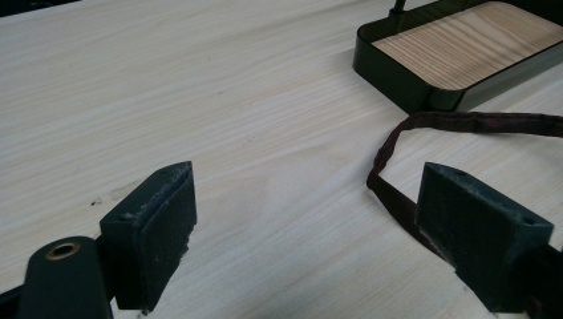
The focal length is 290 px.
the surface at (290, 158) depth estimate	189 mm
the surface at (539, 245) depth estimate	62 mm
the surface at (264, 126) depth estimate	208 mm
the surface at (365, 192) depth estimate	172 mm
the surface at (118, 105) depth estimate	227 mm
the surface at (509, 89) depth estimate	224 mm
